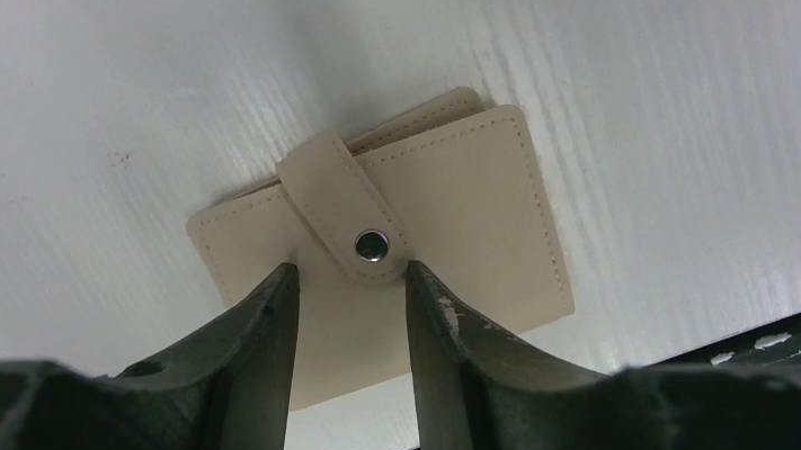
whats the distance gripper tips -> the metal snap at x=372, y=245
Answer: 1.1 cm
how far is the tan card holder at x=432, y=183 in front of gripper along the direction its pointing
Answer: 1.9 cm
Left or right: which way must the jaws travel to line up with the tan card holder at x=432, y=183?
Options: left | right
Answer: right
